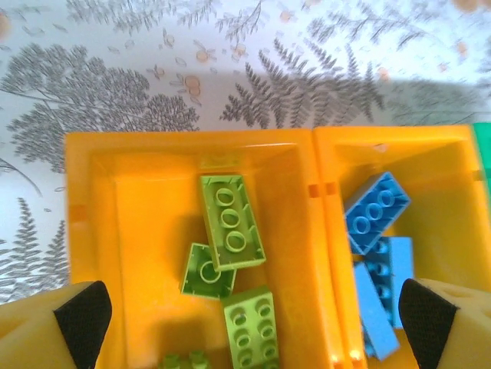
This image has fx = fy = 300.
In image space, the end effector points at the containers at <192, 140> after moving up.
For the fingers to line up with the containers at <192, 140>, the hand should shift 1.2 inches to the left.
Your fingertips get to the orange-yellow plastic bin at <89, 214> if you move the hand 2.7 inches to the left, 0.2 inches up and 1.5 inches forward.
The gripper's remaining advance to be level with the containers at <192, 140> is 2.8 inches.
